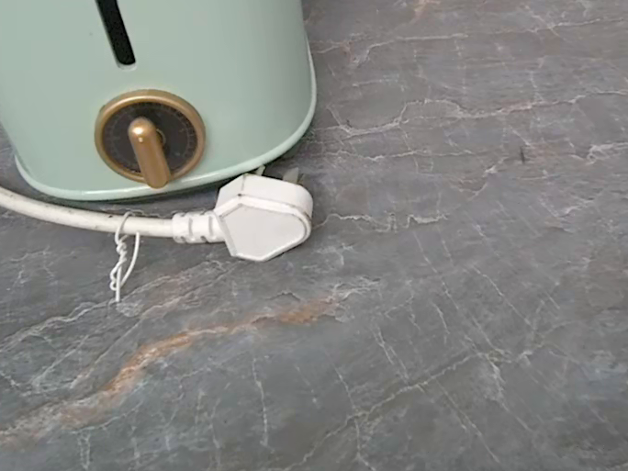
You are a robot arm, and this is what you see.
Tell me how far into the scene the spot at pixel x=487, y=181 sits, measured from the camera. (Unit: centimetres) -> approx. 27.3 centimetres
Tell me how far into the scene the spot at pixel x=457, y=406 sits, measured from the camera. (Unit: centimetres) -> approx. 20.7 centimetres
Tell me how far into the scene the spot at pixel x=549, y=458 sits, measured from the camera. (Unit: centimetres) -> approx. 19.3 centimetres
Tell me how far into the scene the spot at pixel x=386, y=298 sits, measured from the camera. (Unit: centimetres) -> approx. 23.7 centimetres
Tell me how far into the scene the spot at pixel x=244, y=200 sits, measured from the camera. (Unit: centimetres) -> approx. 23.4 centimetres
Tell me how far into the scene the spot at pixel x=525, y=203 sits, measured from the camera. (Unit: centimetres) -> approx. 26.2 centimetres
